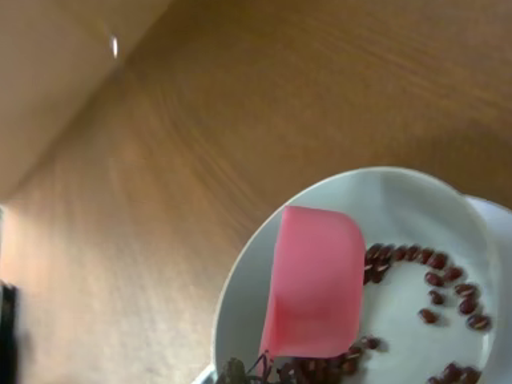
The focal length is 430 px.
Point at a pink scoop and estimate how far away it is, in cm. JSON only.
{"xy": [310, 328], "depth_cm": 10.5}
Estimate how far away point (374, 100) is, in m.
0.335
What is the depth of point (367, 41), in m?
0.378
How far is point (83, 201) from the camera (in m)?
0.610
